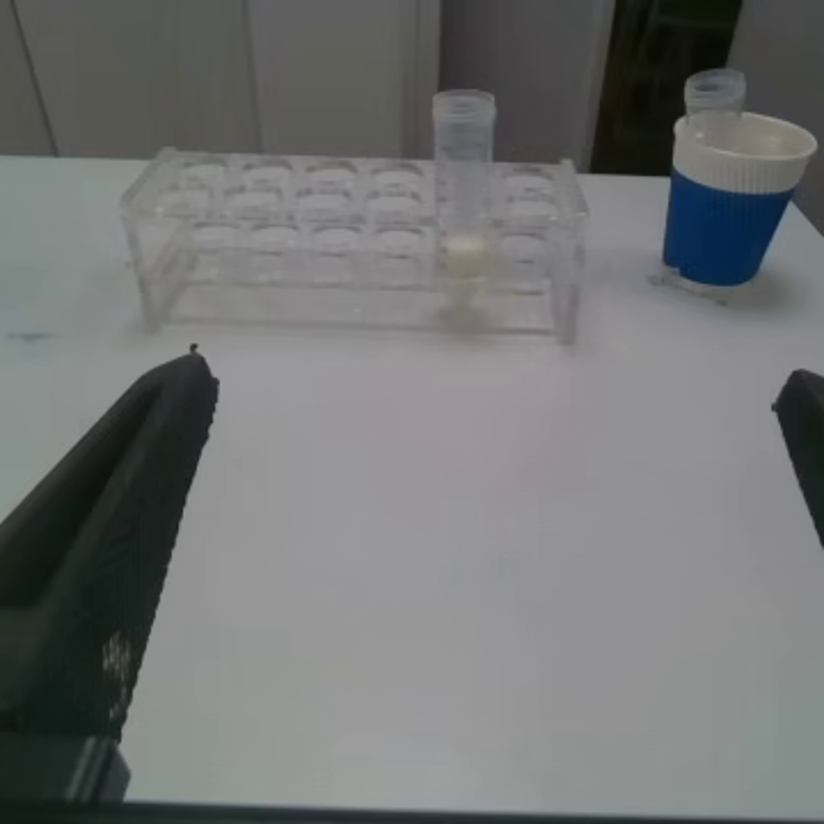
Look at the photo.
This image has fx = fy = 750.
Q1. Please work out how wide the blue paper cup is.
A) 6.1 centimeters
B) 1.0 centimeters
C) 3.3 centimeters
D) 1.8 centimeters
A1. A)

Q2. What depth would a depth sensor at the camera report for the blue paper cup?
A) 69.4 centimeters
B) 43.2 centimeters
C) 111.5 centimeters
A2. B)

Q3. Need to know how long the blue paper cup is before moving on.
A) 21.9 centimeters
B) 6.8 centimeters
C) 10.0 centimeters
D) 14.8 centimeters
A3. C)

